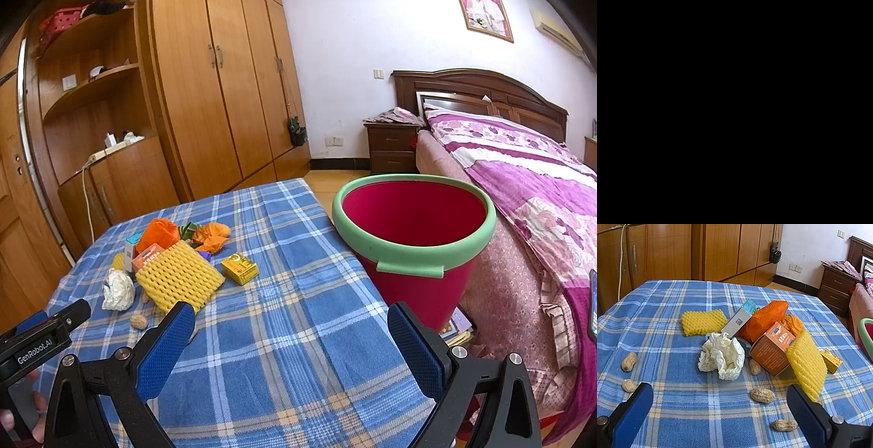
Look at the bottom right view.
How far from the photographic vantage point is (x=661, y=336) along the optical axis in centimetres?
26.1

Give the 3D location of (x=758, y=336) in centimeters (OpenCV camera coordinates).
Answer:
(3.3, 0.1, 23.9)

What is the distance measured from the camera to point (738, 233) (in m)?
1.039

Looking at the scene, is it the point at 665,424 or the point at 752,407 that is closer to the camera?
the point at 665,424

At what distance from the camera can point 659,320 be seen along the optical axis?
0.297 meters

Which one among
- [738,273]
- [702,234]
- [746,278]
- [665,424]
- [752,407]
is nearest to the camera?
[665,424]

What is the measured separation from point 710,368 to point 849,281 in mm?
1945

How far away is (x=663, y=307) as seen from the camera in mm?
339

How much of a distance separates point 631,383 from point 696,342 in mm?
121

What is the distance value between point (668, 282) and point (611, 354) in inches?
12.62

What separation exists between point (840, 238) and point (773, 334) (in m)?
2.213

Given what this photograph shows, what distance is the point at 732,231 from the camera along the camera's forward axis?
970 mm

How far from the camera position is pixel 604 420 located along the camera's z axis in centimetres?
5.6

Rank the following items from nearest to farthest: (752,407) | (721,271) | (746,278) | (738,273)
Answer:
(752,407) < (721,271) < (738,273) < (746,278)

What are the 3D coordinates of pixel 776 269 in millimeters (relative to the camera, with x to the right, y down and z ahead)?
(583, -921, 2168)

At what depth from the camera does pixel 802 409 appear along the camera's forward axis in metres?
0.084

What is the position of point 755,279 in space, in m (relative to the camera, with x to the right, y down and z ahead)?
(0.220, -0.581, 1.654)

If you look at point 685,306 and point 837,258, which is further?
point 837,258

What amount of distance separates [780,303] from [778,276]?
2228mm

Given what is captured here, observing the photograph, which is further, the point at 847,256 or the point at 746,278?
the point at 847,256

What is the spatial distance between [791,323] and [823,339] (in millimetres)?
82

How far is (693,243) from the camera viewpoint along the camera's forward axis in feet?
2.668

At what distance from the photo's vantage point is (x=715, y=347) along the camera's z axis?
0.205 m
